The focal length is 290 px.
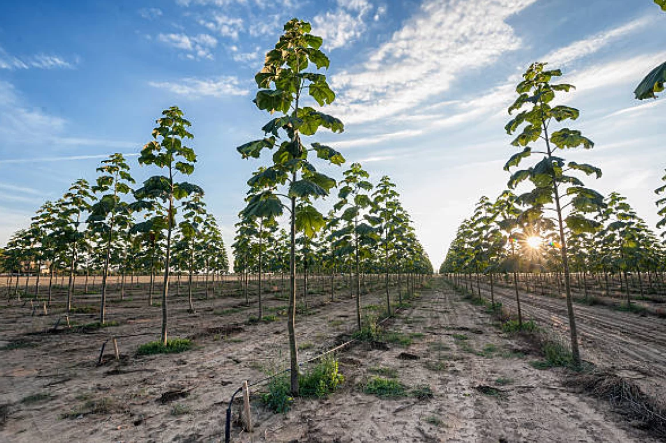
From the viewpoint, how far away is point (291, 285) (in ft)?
27.2

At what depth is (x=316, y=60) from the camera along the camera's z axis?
8196mm

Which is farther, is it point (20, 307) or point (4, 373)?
point (20, 307)

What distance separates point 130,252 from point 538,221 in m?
50.5

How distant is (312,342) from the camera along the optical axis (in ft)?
49.6

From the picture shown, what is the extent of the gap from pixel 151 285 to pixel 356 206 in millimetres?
29434

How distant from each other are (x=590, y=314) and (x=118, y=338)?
113 ft

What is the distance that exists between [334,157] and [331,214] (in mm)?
21573

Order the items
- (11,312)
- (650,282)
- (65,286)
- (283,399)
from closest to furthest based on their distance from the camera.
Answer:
(283,399), (11,312), (650,282), (65,286)

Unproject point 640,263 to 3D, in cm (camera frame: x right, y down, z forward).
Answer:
(3825, 523, 3601)

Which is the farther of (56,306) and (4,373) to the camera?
(56,306)

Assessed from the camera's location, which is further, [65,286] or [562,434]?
[65,286]

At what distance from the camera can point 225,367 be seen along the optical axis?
11.3m

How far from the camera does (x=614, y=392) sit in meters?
7.58

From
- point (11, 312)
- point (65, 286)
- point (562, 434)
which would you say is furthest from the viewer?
point (65, 286)

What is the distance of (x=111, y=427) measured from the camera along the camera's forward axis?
22.3 feet

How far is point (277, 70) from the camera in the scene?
8.12 m

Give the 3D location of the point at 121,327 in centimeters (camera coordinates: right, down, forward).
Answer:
(-1464, 736, 2023)

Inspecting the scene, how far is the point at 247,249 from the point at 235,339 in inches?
485

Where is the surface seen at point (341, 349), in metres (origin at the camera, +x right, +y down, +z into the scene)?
(0.37, 5.86, 13.40)

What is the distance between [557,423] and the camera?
6496 mm

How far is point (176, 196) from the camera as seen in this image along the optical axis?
573 inches

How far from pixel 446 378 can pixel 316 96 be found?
978 cm
